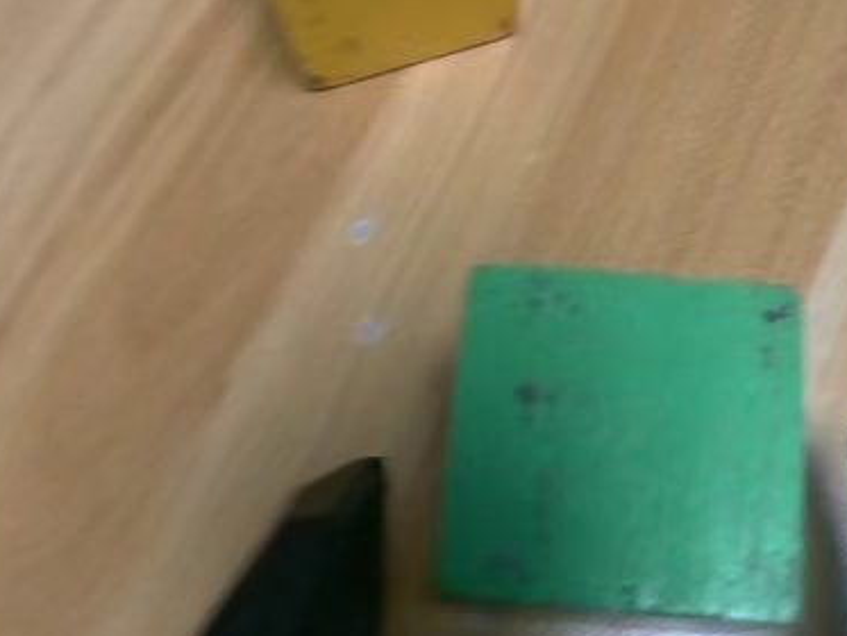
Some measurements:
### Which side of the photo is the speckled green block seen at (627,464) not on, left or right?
left

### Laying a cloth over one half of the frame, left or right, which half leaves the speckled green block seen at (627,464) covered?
right

